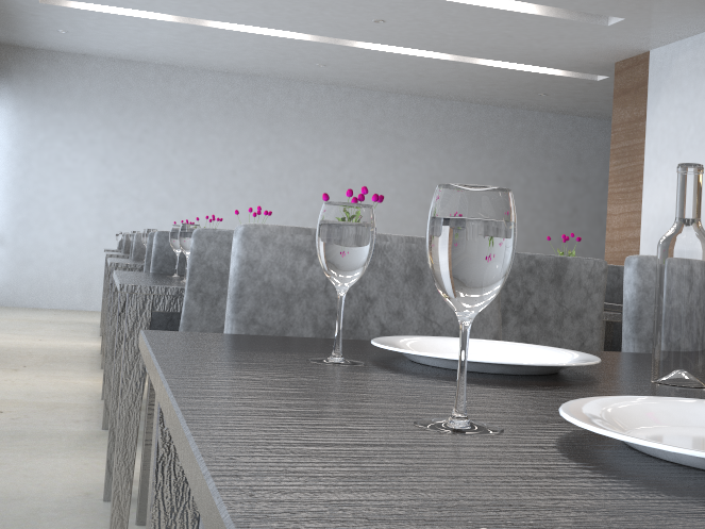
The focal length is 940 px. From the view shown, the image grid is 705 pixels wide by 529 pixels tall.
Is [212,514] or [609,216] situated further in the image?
[609,216]

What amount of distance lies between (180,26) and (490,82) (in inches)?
122

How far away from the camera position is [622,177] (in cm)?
754

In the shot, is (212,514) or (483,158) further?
(483,158)

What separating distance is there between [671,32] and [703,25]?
0.98ft

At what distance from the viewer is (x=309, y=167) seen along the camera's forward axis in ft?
32.3

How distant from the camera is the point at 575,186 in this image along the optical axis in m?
10.7

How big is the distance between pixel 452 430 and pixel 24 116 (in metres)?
9.30

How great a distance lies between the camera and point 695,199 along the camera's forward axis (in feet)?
2.75

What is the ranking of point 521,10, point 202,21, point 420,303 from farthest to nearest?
point 202,21, point 521,10, point 420,303

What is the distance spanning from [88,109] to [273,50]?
214 centimetres

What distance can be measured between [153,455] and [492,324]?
0.52 metres

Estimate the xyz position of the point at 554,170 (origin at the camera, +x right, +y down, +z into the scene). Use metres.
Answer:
(2.30, -1.06, 10.59)

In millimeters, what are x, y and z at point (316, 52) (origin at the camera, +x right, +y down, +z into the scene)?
(-324, -1891, 8289)

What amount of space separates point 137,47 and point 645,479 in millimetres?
8766

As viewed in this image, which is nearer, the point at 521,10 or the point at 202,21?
the point at 521,10

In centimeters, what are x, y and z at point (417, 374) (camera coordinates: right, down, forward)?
(5, 9, 79)

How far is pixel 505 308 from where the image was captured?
2051 millimetres

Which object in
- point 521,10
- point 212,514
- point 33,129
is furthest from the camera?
point 33,129

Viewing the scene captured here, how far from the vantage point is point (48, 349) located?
237 inches

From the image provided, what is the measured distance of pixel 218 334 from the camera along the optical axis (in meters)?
1.01

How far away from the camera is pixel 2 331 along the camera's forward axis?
22.6 feet

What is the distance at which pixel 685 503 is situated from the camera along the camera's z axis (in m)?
0.40
